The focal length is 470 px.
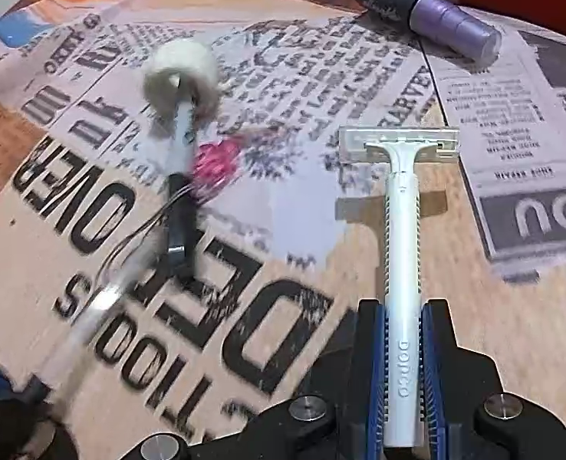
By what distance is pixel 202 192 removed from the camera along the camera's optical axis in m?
0.21

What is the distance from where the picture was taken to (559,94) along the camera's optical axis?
182 mm

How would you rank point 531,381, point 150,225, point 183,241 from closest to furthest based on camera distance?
1. point 531,381
2. point 183,241
3. point 150,225

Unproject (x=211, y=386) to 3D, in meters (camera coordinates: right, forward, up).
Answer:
(-0.027, 0.159, -0.054)

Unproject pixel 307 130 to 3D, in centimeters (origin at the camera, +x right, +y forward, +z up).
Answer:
(1.0, 21.2, 4.5)

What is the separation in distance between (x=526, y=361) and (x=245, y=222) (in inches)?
4.66

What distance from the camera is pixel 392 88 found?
212mm

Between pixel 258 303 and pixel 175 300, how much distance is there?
0.04 metres

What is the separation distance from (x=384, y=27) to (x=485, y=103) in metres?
0.08

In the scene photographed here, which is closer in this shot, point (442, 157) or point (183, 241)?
point (442, 157)

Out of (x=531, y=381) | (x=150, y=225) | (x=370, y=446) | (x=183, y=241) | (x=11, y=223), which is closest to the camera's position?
(x=370, y=446)

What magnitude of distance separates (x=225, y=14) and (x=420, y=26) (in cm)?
15.2

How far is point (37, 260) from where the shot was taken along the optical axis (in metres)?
0.22

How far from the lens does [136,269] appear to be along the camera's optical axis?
0.20 metres

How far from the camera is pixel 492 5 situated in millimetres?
289

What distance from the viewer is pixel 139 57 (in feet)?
1.01

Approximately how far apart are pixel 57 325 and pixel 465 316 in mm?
172

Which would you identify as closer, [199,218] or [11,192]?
[199,218]

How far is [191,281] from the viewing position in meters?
0.18

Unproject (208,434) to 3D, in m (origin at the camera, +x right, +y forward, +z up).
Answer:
(-0.028, 0.150, -0.069)

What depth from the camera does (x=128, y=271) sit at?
0.20 metres

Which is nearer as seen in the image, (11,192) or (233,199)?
(233,199)
